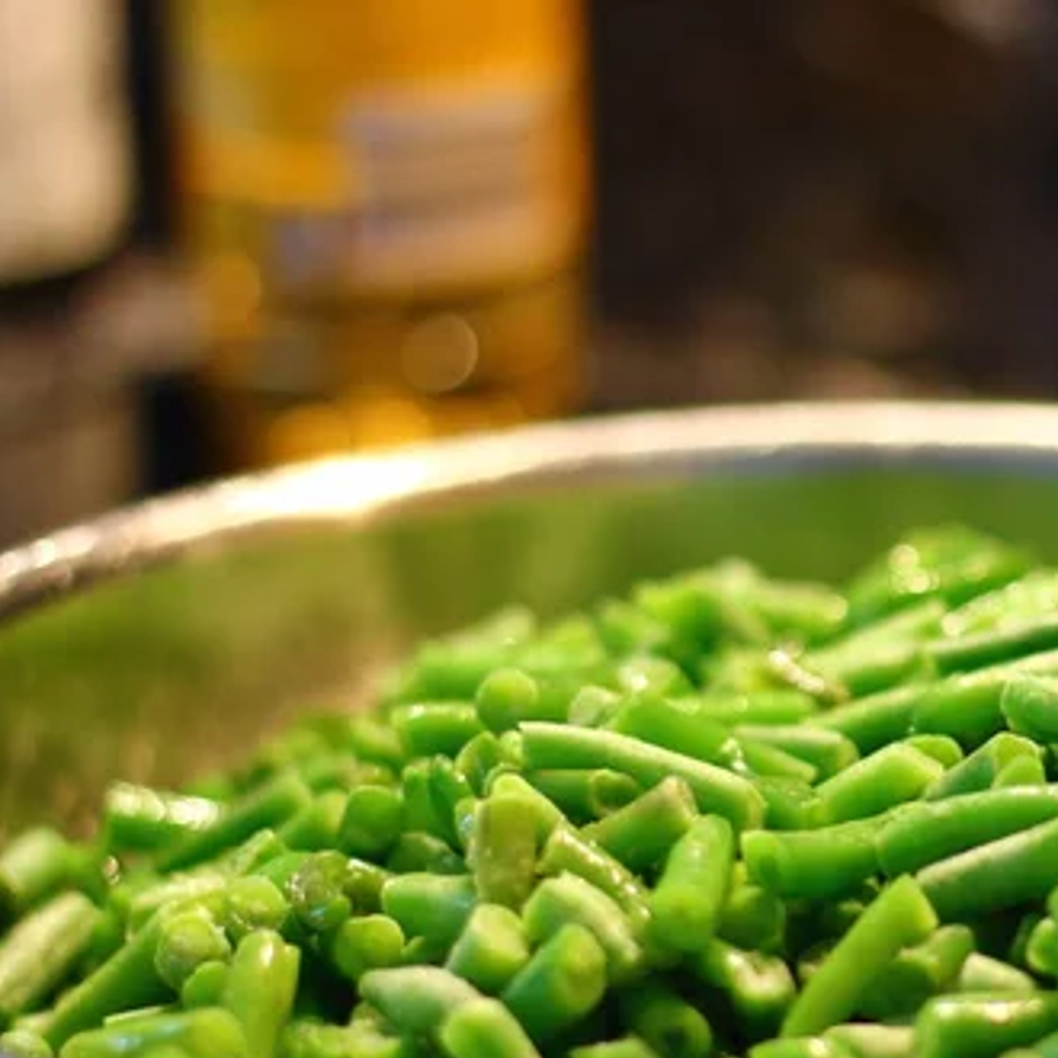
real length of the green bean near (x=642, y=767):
4 cm.
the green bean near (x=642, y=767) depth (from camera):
53 cm.
